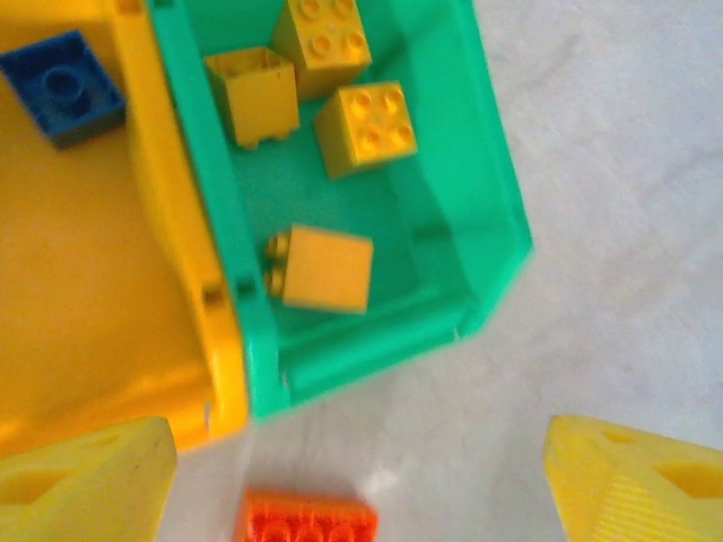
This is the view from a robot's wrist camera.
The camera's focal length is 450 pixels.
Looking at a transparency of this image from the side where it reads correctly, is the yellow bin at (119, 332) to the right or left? left
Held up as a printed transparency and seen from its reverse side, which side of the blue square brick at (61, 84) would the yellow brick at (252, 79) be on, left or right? left
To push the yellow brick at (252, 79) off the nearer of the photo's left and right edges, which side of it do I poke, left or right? right
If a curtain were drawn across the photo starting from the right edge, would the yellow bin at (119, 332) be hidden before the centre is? no
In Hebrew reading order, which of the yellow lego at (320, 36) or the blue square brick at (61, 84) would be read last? the blue square brick
